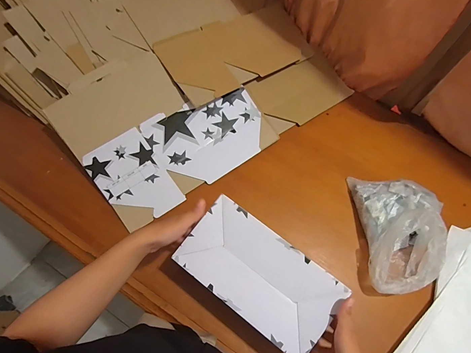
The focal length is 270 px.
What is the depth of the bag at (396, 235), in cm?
56.2
